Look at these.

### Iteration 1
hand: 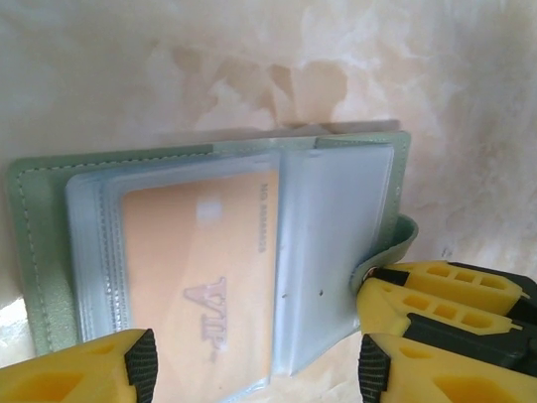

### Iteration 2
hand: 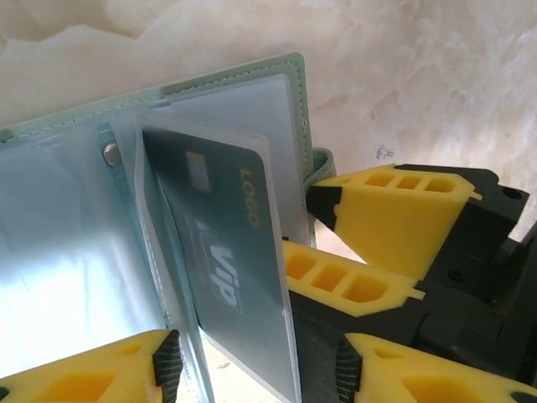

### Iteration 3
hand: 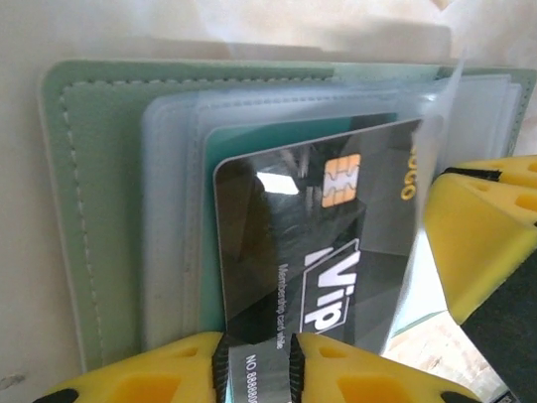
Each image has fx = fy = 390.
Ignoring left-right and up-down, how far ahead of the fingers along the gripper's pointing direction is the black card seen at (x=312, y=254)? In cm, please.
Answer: Approx. 0.8 cm.
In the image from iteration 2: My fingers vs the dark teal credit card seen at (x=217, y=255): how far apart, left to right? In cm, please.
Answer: Left: 1.2 cm.
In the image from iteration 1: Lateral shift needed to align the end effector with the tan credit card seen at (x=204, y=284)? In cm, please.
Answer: Left: 1.8 cm.
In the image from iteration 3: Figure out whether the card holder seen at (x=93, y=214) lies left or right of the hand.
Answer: Left.
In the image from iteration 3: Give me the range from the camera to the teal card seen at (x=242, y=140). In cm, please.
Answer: Approx. 7.1 cm.
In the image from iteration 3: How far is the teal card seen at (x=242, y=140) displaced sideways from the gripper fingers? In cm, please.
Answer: Left: 0.3 cm.
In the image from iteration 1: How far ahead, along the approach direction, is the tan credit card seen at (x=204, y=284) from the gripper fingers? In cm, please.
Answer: Approx. 3.5 cm.
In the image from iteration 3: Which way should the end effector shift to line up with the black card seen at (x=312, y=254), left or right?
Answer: Right.
